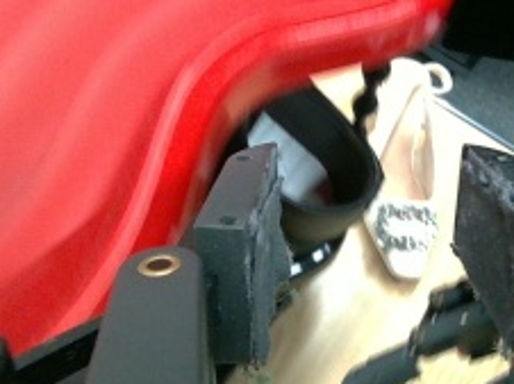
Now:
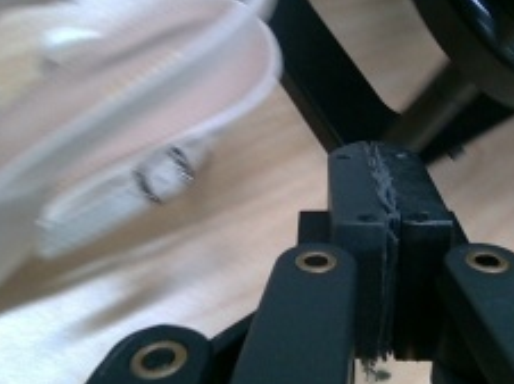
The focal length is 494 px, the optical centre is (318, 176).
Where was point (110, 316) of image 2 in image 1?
out of view
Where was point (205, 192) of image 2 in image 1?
out of view
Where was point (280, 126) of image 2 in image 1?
out of view
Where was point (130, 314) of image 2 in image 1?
out of view
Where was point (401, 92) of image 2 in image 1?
out of view
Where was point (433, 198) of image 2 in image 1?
on the gripper
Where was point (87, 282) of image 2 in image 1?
out of view
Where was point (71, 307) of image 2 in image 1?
out of view
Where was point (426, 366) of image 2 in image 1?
out of view
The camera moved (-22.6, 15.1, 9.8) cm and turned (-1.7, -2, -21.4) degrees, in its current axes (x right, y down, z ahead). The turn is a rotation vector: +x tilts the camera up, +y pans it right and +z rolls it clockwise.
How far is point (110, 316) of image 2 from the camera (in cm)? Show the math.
Same point in image 1: out of view, so can't triangulate
Depth ≈ 18.0 cm
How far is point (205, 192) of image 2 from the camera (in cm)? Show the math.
Same point in image 1: out of view, so can't triangulate
Depth ≈ 21.4 cm
